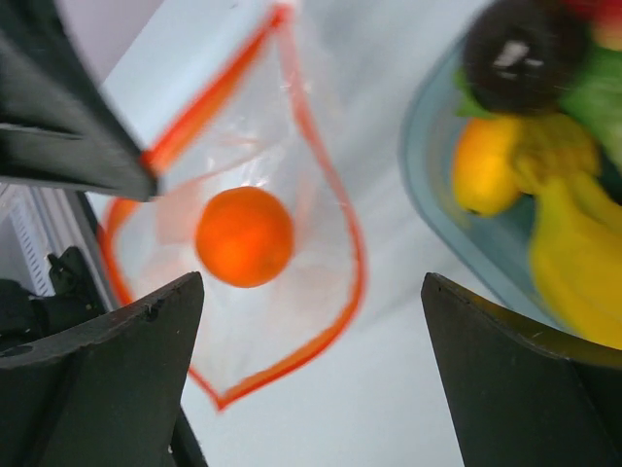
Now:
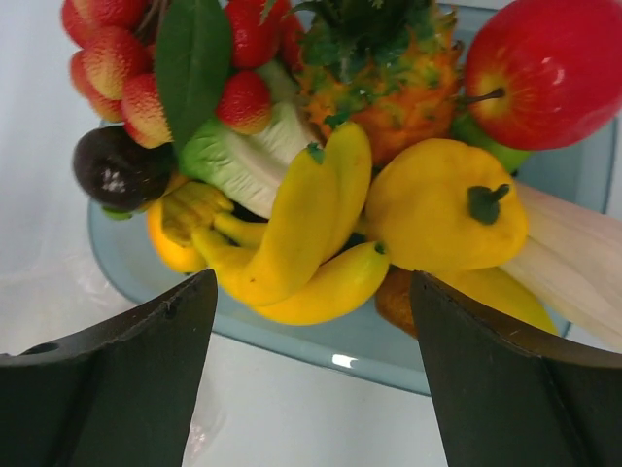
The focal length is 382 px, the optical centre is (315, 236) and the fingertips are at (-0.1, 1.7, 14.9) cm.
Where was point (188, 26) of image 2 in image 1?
out of view
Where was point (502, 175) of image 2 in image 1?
out of view
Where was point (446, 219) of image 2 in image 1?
out of view
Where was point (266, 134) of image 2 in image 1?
out of view
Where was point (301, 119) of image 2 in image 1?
out of view
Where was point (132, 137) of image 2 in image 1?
[589, 17]
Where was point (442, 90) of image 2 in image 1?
out of view
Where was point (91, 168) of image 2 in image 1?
[497, 36]
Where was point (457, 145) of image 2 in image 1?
out of view
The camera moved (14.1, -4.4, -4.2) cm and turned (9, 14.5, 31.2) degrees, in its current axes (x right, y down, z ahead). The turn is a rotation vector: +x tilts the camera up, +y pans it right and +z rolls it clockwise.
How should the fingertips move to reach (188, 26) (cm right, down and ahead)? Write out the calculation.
Same point in image 1: out of view, so can't triangulate
Estimated depth: about 20.2 cm
Right of the camera = (x - centre x) * depth / focal length = (188 - 315) * 20.2 / 382 = -6.7 cm
Down from the camera = (y - centre y) * depth / focal length = (26 - 236) * 20.2 / 382 = -11.1 cm
From the fingertips = (right, down, depth) - fingertips = (-6.7, -11.1, 20.2) - (-0.1, 1.7, 14.9) = (-6.6, -12.8, 5.3) cm
Would closing now pinch that exact spot? no
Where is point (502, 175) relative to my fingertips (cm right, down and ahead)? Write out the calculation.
Same point in image 1: out of view, so can't triangulate
Estimated depth: about 20.0 cm
Right of the camera = (x - centre x) * depth / focal length = (502 - 315) * 20.0 / 382 = 9.8 cm
Down from the camera = (y - centre y) * depth / focal length = (175 - 236) * 20.0 / 382 = -3.2 cm
From the fingertips = (right, down, depth) - fingertips = (9.8, -3.2, 20.0) - (-0.1, 1.7, 14.9) = (9.9, -4.9, 5.1) cm
Would closing now pinch that exact spot? no
